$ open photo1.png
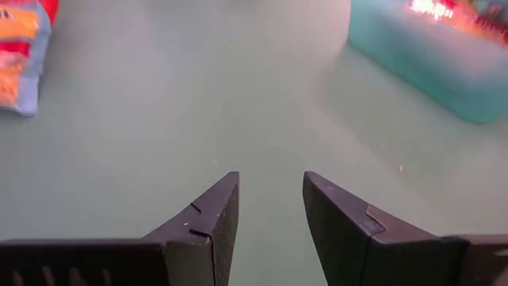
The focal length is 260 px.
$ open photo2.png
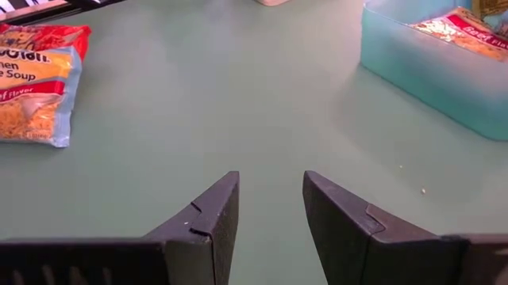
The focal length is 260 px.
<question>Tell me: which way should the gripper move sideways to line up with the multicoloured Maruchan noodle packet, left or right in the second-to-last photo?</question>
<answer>left</answer>
